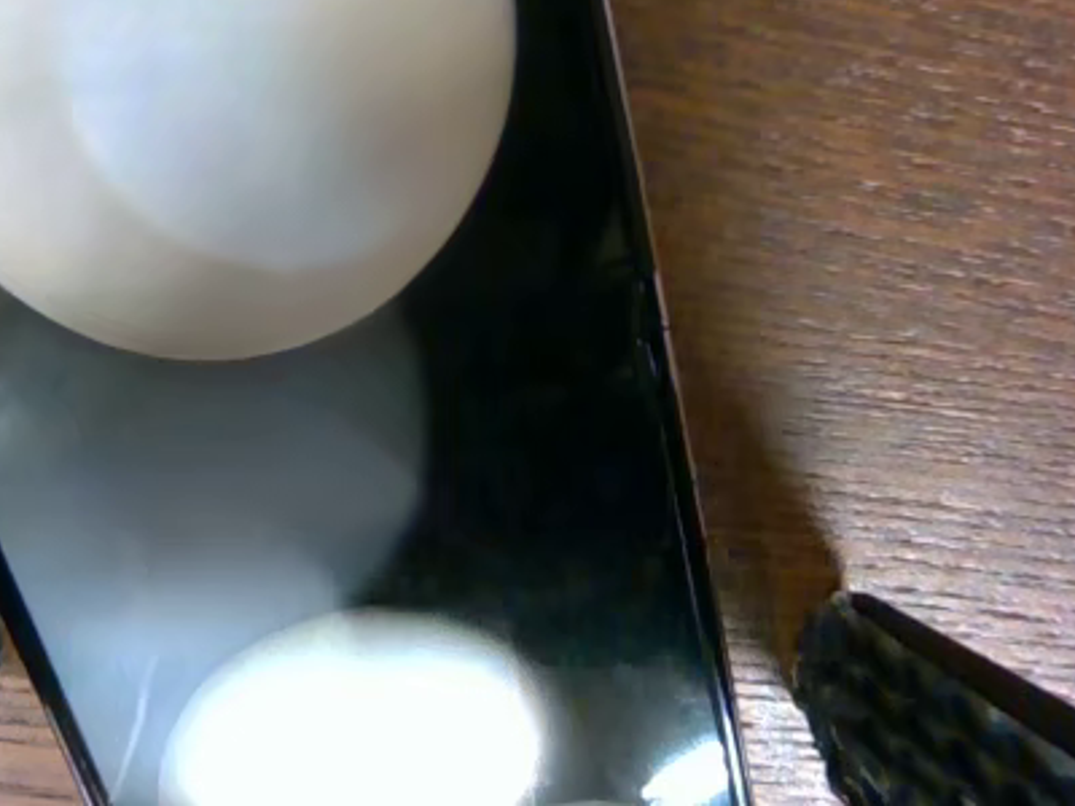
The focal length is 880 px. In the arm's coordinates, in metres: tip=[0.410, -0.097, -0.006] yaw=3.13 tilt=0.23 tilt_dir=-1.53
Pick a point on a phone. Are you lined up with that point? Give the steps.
Phone: at (342, 546)
Going straight down, the gripper lands at: (408, 632)
Offset right in the picture: about -0.007 m
Offset up in the picture: about 0.012 m
Picture right, in the arm's axes = (cos(yaw), sin(yaw)) = (cos(3.13), sin(3.13)) = (-1.000, 0.012)
Picture up, in the arm's axes = (-sin(yaw), cos(yaw)) = (-0.012, -1.000)
Move = offset right * picture right + offset up * picture up = -0.007 * (-1.000, 0.012) + 0.012 * (-0.012, -1.000) = (0.007, -0.012) m
New position = tip + move = (0.410, -0.097) + (0.007, -0.012) = (0.417, -0.109) m
Length of the move = sqrt(0.007^2 + (-0.012)^2) = 0.014 m
Lined up (within 0.02 m)? 0.014 < 0.02, so yes
